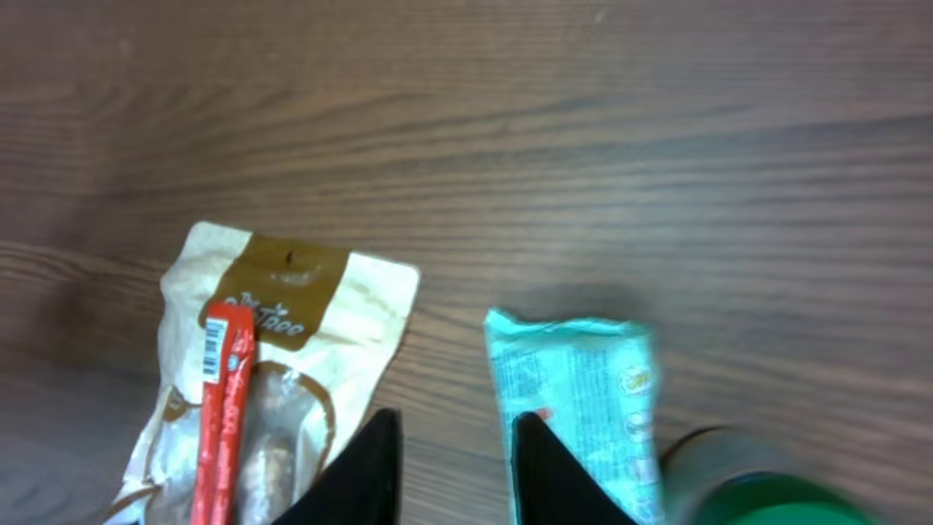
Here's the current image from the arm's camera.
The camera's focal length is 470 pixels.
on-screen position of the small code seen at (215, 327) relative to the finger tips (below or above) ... Above
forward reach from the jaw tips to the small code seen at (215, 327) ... 0.14 m
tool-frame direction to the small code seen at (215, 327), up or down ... Down
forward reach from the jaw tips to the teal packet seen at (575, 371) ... 0.10 m
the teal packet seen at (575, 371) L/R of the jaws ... Right
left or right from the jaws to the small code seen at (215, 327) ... Left
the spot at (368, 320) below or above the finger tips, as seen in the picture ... Above
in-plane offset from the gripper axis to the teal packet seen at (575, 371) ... Right by 0.05 m, down by 0.06 m
